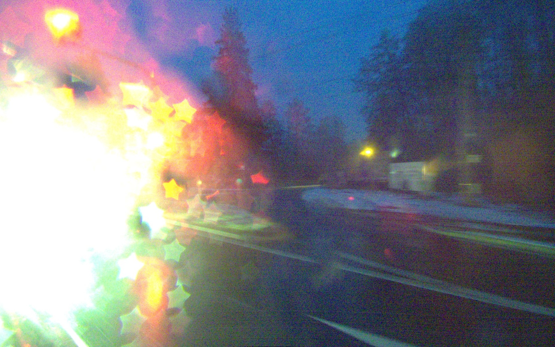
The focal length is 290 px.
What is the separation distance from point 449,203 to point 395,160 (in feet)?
20.6

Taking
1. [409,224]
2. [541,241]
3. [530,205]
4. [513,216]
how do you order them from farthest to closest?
[530,205] → [513,216] → [409,224] → [541,241]

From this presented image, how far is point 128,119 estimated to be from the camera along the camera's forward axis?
13855mm

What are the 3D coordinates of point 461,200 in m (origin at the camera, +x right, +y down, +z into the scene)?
(8.74, 1.27, 13.41)

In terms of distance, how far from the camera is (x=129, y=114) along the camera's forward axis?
13802mm

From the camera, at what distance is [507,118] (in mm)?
15393

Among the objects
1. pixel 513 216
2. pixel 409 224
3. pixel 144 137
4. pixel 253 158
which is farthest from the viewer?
pixel 144 137

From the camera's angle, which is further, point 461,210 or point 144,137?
point 144,137

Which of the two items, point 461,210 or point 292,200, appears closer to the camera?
point 461,210

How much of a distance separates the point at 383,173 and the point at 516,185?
6985 millimetres

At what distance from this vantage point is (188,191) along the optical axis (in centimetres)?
3349

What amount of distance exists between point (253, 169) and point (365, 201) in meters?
24.8

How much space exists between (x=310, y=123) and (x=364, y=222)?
62.7 metres

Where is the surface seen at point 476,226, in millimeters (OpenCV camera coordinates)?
(6177, 1593, 8780)

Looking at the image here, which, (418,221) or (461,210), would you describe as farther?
(461,210)

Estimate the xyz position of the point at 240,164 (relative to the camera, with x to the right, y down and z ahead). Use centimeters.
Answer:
(-414, -104, 3654)

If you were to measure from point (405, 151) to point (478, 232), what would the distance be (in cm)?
1867

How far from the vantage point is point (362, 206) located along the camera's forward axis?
1337 cm

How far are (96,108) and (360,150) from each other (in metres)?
54.2

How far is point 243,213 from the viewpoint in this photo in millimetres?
10730

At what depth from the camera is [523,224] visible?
30.9 feet

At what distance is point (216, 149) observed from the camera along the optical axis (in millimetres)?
38032

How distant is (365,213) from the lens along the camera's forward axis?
11278 millimetres
